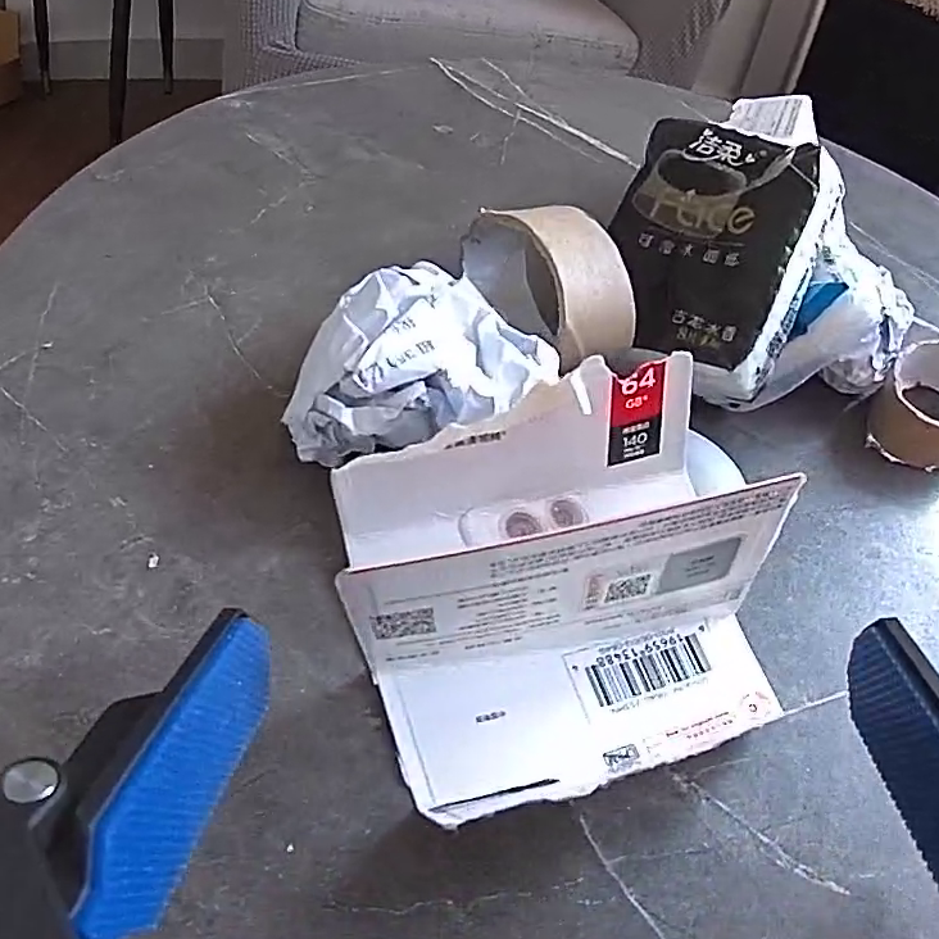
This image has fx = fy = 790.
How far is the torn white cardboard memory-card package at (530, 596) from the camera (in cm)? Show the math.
True size ≈ 7.9 cm
Endpoints: (366, 655), (793, 502)
Apparent size = sqrt((793 - 366)^2 + (655 - 502)^2) = 454 px
Distance = focal length * true size / apparent size = 790 * 7.9 / 454 = 13.7 cm
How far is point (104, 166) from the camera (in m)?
0.251
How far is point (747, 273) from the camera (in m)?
0.191
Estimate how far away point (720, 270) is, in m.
0.195
